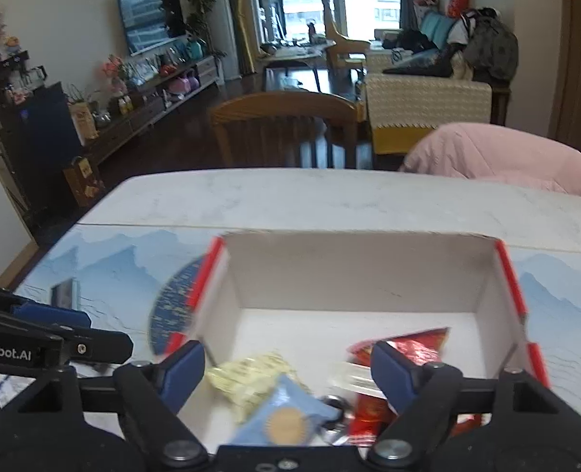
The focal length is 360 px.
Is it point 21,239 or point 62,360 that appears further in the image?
point 21,239

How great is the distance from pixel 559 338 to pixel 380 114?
1706mm

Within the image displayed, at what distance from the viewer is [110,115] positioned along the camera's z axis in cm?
278.2

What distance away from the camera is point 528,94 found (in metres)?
1.611

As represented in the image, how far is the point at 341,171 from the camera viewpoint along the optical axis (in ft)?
2.126

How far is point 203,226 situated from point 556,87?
2.110m

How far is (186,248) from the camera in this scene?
20.67 inches

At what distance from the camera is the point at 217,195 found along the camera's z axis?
63.4cm

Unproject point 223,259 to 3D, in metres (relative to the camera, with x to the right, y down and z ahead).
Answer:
(-0.065, 0.023, 0.347)

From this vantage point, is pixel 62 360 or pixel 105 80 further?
pixel 105 80

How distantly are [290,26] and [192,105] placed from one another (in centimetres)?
186.7

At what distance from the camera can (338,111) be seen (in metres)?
0.970

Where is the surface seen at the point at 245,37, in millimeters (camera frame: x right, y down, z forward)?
(-595, -2701, 4317)

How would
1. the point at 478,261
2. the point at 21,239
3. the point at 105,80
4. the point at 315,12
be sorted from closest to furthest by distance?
1. the point at 478,261
2. the point at 21,239
3. the point at 105,80
4. the point at 315,12

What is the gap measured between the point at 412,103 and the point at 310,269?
1.695 meters

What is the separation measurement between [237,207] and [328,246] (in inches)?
11.19

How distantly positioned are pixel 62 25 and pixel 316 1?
3.216 meters

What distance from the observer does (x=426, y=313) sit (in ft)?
1.234

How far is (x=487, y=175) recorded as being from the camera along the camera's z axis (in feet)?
2.267

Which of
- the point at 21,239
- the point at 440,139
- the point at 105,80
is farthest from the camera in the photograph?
the point at 105,80

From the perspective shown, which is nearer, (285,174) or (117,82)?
(285,174)

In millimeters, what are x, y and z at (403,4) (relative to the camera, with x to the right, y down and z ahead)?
(1436, -2997, 3740)

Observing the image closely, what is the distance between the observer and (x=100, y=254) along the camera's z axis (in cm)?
54.3
